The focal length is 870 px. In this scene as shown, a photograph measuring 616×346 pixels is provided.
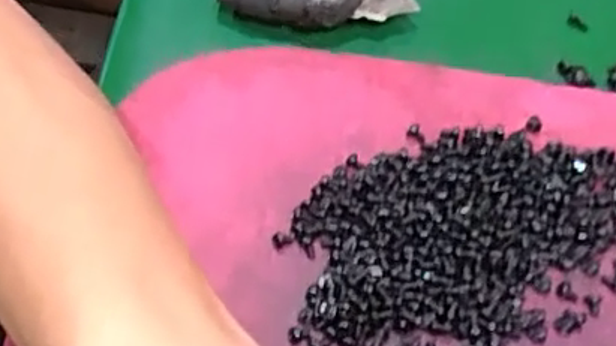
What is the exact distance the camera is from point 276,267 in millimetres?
277

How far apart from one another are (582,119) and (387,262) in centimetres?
9.5

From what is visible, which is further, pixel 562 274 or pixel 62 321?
pixel 562 274

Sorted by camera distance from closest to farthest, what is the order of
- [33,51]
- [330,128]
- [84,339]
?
[84,339] < [33,51] < [330,128]

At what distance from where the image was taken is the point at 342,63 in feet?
1.05

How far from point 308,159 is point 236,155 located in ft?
0.08

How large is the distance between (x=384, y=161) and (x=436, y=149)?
2.0 cm

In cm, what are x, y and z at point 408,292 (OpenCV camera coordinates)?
(2.9, 3.6, 27.4)

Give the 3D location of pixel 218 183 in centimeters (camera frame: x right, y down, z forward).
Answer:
(-3.0, 0.3, 28.6)

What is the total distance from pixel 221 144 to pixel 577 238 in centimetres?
11.7

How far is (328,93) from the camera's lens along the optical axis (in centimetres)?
30.9

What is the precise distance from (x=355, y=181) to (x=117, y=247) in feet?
0.35

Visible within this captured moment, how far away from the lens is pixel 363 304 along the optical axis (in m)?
0.27

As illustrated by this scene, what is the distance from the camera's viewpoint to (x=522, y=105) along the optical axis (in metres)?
0.32

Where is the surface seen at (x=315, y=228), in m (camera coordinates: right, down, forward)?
(0.002, 0.017, 0.282)

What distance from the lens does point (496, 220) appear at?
28.7 centimetres

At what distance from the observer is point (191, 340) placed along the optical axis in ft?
0.61

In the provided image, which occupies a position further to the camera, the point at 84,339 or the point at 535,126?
the point at 535,126

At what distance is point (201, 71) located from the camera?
311mm

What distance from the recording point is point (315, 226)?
28.2 centimetres

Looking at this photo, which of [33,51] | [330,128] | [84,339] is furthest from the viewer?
[330,128]

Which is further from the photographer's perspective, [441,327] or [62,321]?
[441,327]

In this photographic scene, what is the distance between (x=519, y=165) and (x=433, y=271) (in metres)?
0.05
